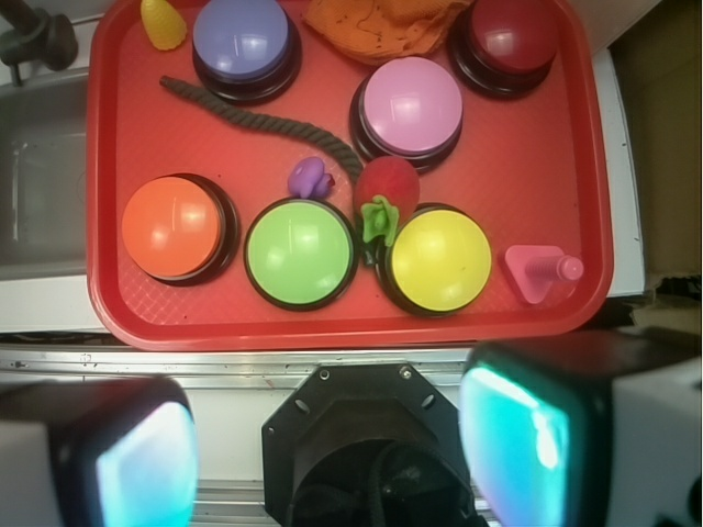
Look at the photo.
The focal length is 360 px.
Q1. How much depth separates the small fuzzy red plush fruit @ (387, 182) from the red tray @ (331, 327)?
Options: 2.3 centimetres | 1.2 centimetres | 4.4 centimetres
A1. 4.4 centimetres

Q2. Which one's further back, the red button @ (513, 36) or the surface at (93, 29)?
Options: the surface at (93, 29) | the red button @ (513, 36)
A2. the surface at (93, 29)

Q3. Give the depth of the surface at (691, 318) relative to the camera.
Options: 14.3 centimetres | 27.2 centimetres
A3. 27.2 centimetres

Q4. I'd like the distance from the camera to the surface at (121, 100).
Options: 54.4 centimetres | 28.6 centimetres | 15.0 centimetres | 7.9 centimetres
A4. 28.6 centimetres

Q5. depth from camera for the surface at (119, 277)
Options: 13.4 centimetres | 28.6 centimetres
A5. 28.6 centimetres

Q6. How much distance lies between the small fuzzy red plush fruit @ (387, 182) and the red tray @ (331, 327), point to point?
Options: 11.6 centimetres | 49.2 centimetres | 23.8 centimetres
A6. 11.6 centimetres

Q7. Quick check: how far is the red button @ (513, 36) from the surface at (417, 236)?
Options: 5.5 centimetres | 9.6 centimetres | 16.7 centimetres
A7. 16.7 centimetres

